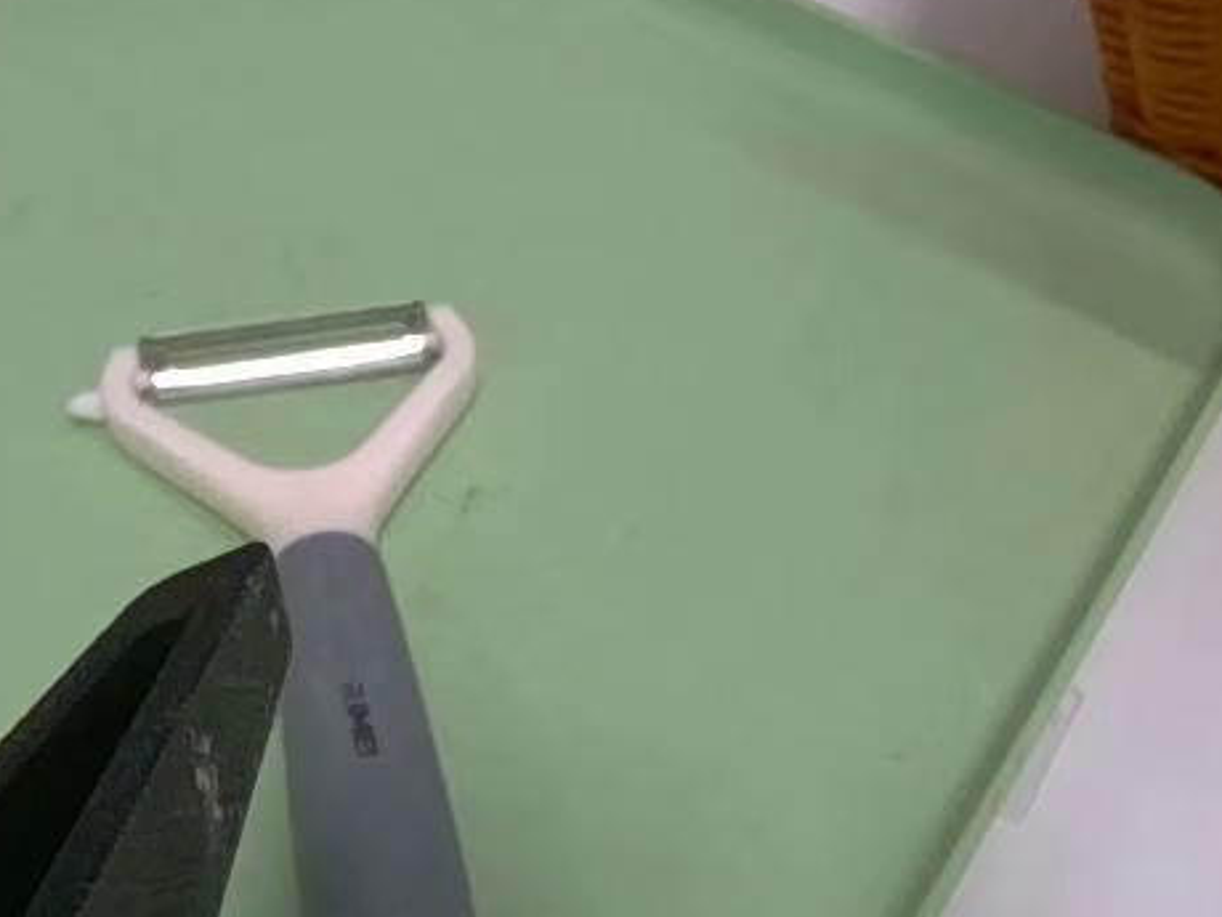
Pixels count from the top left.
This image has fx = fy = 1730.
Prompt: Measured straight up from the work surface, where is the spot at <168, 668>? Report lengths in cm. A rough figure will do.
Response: Around 16 centimetres.

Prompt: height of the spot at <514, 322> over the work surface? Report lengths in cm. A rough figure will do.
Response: Around 0 centimetres.

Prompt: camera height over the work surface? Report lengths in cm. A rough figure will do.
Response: Around 24 centimetres.

